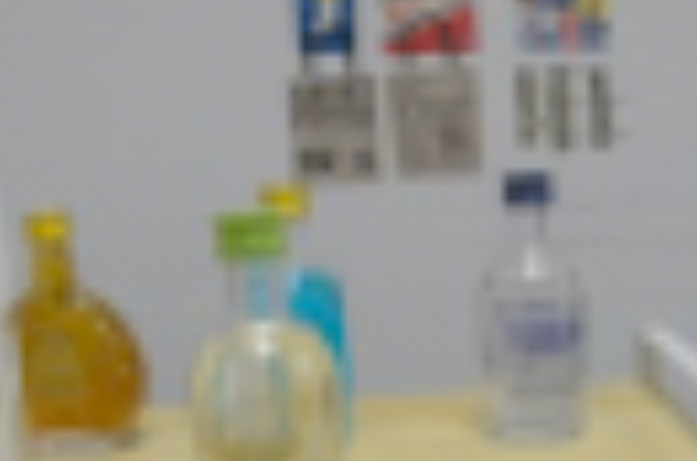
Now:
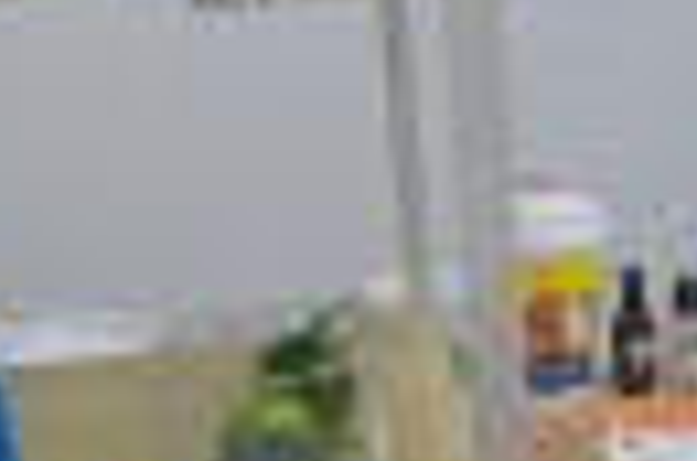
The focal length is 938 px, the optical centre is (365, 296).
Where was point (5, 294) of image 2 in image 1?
hidden
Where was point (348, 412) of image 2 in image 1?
out of view
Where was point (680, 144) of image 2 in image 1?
out of view
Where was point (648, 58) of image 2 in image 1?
out of view
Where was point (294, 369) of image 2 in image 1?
out of view
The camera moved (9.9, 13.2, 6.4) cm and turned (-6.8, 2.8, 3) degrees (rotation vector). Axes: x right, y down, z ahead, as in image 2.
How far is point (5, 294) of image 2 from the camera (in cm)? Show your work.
In image 1: hidden, so can't triangulate
Depth ≈ 205.0 cm
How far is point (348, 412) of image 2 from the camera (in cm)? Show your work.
In image 1: out of view, so can't triangulate
Depth ≈ 22.1 cm
